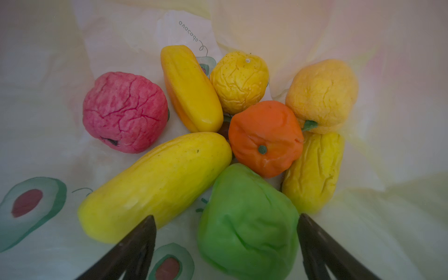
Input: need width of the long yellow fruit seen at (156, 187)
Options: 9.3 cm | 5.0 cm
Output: 5.0 cm
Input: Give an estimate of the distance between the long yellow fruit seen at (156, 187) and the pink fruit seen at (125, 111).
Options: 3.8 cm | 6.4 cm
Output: 6.4 cm
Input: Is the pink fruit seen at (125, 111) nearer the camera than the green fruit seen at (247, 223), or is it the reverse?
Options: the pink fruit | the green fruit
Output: the green fruit
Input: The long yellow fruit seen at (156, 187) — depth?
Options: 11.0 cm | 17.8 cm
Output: 11.0 cm
